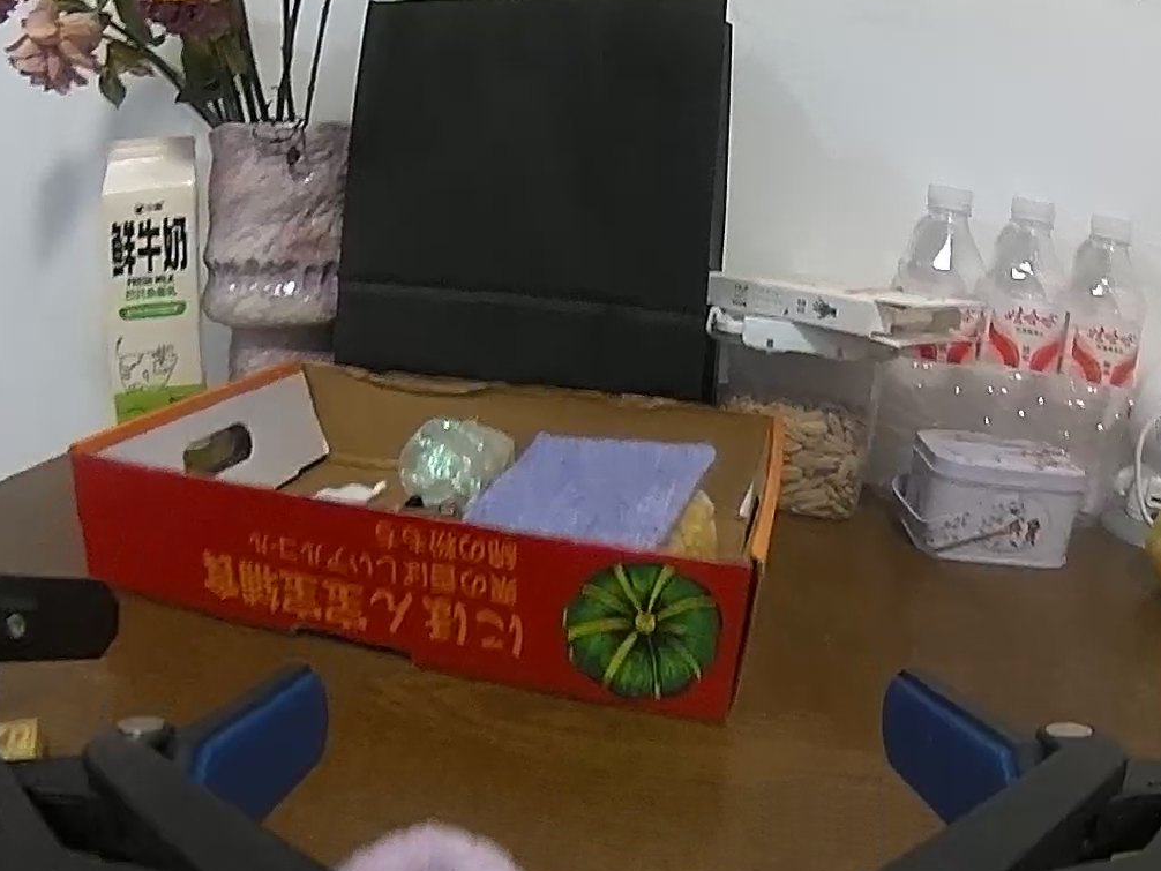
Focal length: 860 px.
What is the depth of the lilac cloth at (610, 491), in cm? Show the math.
True size ≈ 9.6 cm
Opposite edges: (490, 484), (689, 497)
Size in the image = √((689 − 490)² + (497 − 484)²) = 199 px
Distance = focal length × true size ÷ size in the image = 860 × 9.6 ÷ 199 = 41.5 cm
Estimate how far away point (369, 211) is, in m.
0.543
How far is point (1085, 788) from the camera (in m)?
0.072
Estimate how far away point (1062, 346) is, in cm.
52.7
